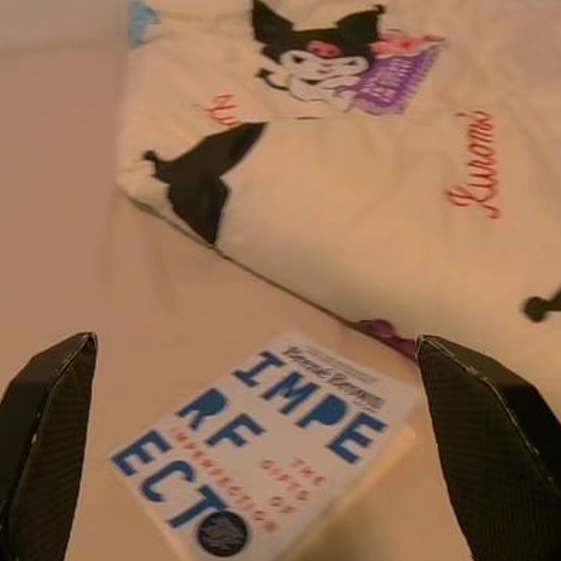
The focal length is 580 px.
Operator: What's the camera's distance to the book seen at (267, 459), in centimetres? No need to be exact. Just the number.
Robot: 40
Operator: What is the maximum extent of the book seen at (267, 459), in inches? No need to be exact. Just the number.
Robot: 7
